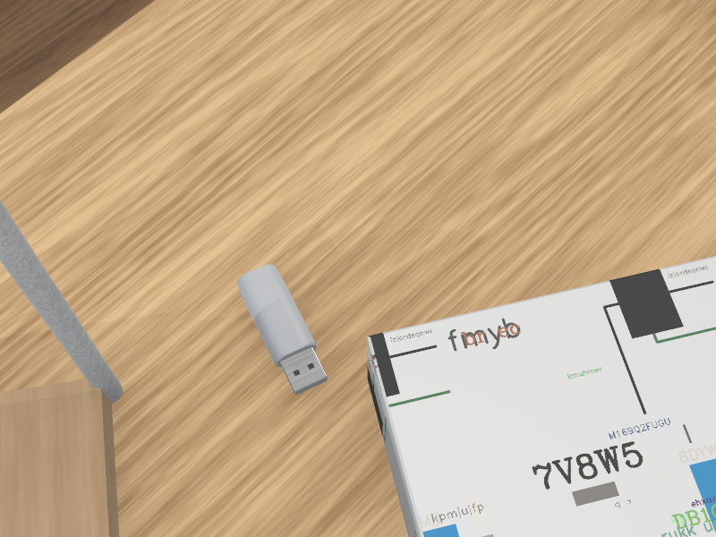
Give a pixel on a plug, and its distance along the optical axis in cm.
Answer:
[282,327], 34.7 cm

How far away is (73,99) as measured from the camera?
15.81 inches

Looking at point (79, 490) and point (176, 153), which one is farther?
point (176, 153)

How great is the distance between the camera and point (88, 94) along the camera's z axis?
403 mm

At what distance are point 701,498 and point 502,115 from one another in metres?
0.169

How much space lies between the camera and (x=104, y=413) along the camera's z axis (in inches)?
13.07

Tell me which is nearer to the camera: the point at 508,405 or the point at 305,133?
the point at 508,405

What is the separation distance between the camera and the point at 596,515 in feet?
0.945

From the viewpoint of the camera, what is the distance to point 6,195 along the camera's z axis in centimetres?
38.3

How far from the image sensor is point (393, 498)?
1.088 feet

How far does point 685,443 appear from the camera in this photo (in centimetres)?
29.7

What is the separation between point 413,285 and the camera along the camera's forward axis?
0.365 metres

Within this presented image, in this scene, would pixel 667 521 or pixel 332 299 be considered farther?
pixel 332 299

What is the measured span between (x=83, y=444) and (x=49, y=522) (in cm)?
2.6

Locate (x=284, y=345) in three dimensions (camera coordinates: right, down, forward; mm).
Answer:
(-25, 26, 344)

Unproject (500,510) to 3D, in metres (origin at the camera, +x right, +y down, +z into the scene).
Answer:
(0.040, 0.068, 0.289)

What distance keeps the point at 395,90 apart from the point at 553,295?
0.406 feet

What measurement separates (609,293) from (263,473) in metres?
0.125
